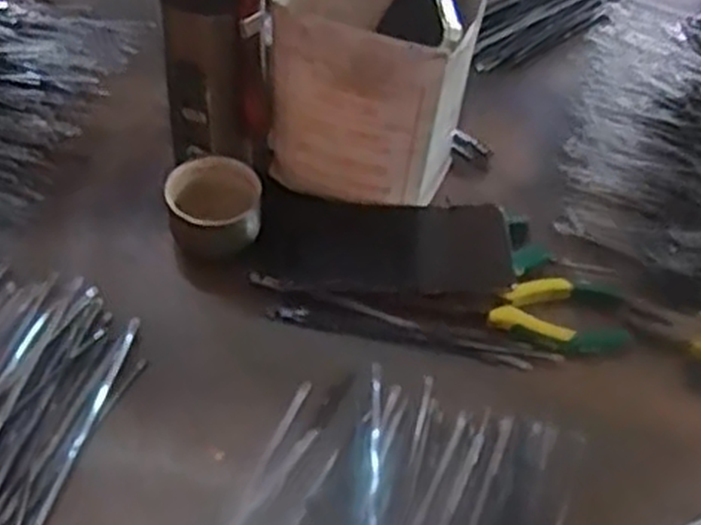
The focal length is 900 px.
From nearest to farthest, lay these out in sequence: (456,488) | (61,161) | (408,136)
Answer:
(456,488), (408,136), (61,161)

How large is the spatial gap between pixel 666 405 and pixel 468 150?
248 mm

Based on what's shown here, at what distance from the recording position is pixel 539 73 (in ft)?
2.54

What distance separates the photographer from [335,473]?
523mm

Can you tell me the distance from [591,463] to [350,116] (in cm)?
26.3

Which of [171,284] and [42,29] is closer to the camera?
[171,284]

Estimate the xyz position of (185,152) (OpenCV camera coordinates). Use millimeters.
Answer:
(-117, -78, 635)

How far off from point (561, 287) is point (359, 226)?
147 mm

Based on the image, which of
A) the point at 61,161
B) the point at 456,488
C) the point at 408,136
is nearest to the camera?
the point at 456,488

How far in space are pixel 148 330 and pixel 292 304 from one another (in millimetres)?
96

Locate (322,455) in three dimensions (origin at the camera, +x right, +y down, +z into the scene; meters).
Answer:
(-0.017, 0.114, 0.533)

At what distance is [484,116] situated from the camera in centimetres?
74.2

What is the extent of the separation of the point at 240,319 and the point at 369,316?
0.09 meters

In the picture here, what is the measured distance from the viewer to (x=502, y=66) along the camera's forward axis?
78.6 centimetres

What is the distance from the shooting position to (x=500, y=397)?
0.56m

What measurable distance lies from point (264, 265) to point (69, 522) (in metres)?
0.21

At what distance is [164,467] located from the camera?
0.53 m

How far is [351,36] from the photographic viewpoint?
538 millimetres

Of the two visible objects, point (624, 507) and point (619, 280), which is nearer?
point (624, 507)

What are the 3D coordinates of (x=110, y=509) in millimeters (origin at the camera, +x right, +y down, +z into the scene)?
(-136, 140, 511)

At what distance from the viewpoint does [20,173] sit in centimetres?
63.7

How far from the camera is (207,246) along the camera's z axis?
2.038ft
